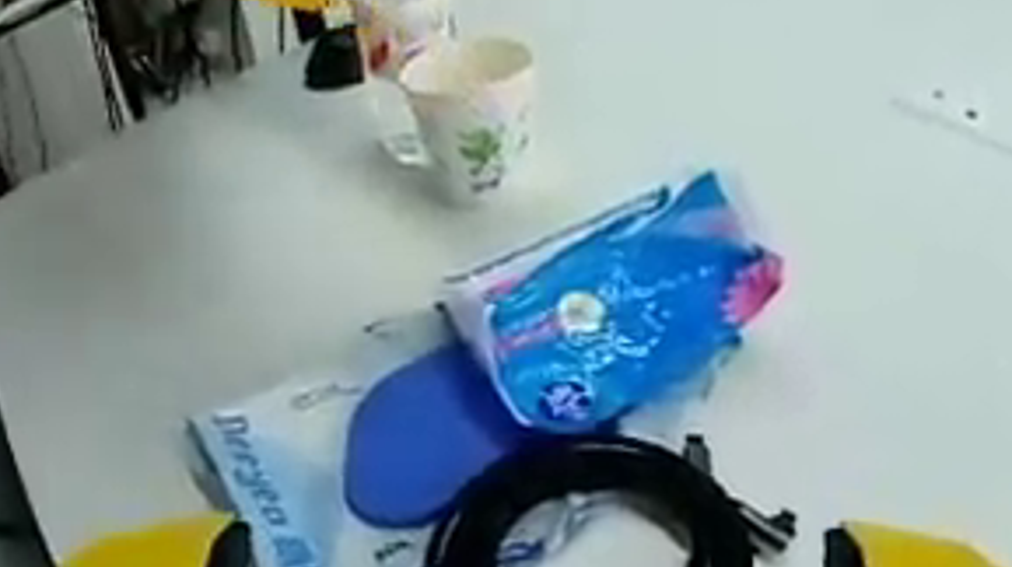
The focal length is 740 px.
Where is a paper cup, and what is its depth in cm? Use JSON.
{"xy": [488, 131], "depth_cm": 39.4}
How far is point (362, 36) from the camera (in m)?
0.428
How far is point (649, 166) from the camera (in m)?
0.449
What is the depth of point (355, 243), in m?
0.411
